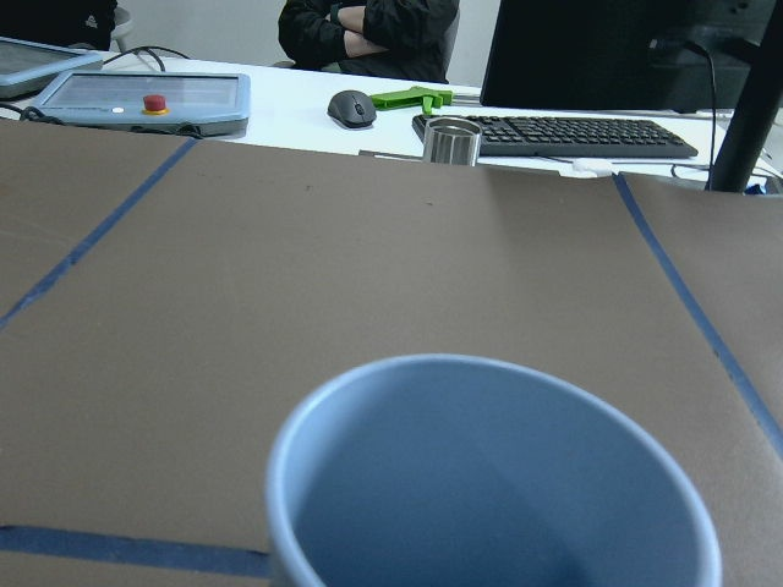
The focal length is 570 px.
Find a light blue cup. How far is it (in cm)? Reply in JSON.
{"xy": [425, 470], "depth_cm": 15.0}
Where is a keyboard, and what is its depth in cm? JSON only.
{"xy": [507, 135], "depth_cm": 87.3}
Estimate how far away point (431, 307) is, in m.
0.347
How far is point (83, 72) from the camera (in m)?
0.912
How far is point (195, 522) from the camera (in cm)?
21.7
